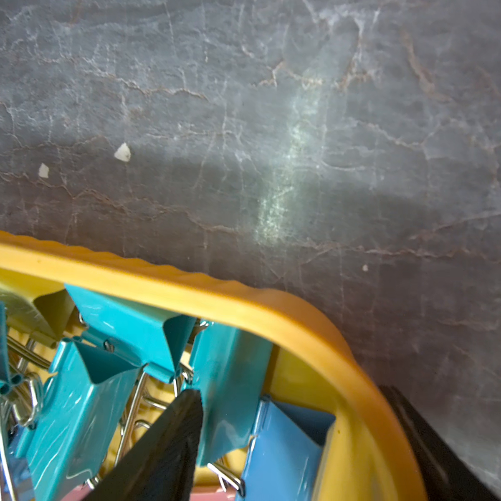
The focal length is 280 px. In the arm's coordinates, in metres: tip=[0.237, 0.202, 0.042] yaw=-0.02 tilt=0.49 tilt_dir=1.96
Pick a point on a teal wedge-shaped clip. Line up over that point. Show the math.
Teal wedge-shaped clip: at (62, 449)
Going straight down, the gripper lands at: (302, 362)
Offset right in the picture ≈ -0.086 m
Offset up in the picture ≈ -0.023 m
Picture right, in the arm's axes = (cos(yaw), sin(yaw)) = (cos(-0.02), sin(-0.02)) = (1.000, -0.020)
Picture up, in the arm's axes = (-sin(yaw), cos(yaw)) = (0.020, 1.000)
Move = offset right × picture right + offset up × picture up = -0.086 × (1.000, -0.020) + (-0.023) × (0.020, 1.000) = (-0.086, -0.021) m
New position = tip + move = (0.237, 0.202) + (-0.086, -0.021) = (0.151, 0.181) m
Distance to move = √((-0.086)² + (-0.021)²) = 0.089 m
Lined up before moving (within 0.02 m)? 0.089 ≥ 0.02, so no
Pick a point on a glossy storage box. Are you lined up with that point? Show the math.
Glossy storage box: at (346, 395)
Going straight down, the gripper lands at: (302, 362)
Offset right in the picture ≈ 0.020 m
Offset up in the picture ≈ 0.020 m, ignoring height (the point only appears below the landing spot because of the viewpoint)
Picture right, in the arm's axes = (cos(yaw), sin(yaw)) = (cos(-0.02), sin(-0.02)) = (1.000, -0.020)
Picture up, in the arm's axes = (-sin(yaw), cos(yaw)) = (0.020, 1.000)
Move = offset right × picture right + offset up × picture up = 0.020 × (1.000, -0.020) + 0.020 × (0.020, 1.000) = (0.020, 0.020) m
New position = tip + move = (0.237, 0.202) + (0.020, 0.020) = (0.257, 0.222) m
Distance to move = √(0.020² + 0.020²) = 0.028 m
Lined up (within 0.02 m)? 0.028 ≥ 0.02, so no
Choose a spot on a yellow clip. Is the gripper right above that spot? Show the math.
Yellow clip: at (37, 299)
Going straight down, the gripper lands at: (302, 362)
Offset right in the picture ≈ -0.114 m
Offset up in the picture ≈ 0.028 m
Picture right, in the arm's axes = (cos(yaw), sin(yaw)) = (cos(-0.02), sin(-0.02)) = (1.000, -0.020)
Picture up, in the arm's axes = (-sin(yaw), cos(yaw)) = (0.020, 1.000)
Move = offset right × picture right + offset up × picture up = -0.114 × (1.000, -0.020) + 0.028 × (0.020, 1.000) = (-0.113, 0.030) m
New position = tip + move = (0.237, 0.202) + (-0.113, 0.030) = (0.124, 0.232) m
Distance to move = √((-0.113)² + 0.030²) = 0.117 m
Lined up (within 0.02 m)? 0.117 ≥ 0.02, so no
